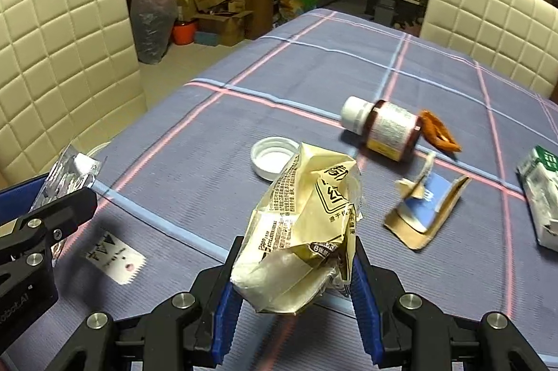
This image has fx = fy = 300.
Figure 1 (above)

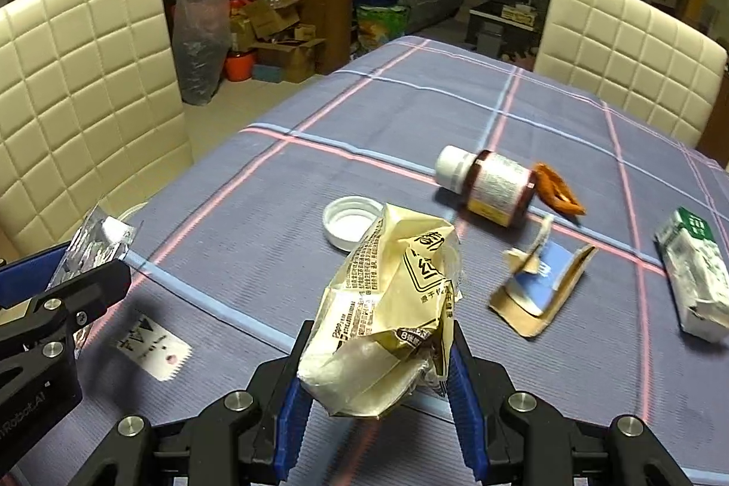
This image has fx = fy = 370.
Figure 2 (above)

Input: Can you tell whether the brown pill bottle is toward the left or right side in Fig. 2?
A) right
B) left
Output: A) right
